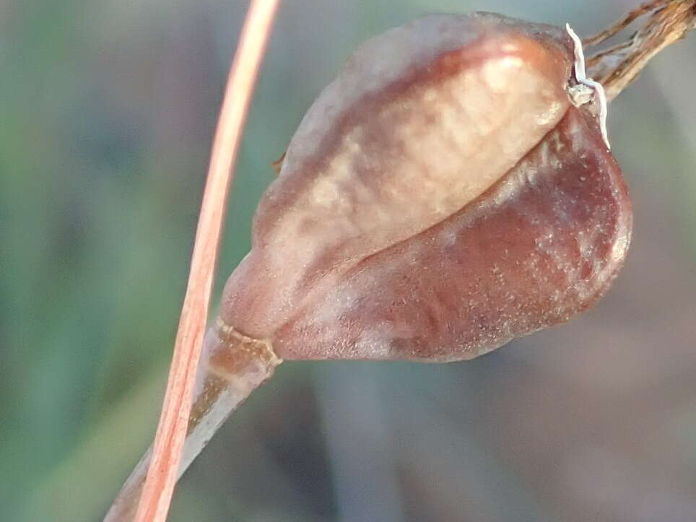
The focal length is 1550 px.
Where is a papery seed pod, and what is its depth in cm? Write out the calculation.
Pixel: (435, 201)
Edges: (244, 333), (573, 105)
Size in the image = sqrt((573 - 244)**2 + (333 - 105)**2) = 400 px
Actual size ~ 1.2 cm
Depth = focal length * actual size / size in the image = 1550 * 1.2 / 400 = 4.7 cm
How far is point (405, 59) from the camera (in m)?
0.04
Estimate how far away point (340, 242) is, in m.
0.05
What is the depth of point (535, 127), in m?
0.05
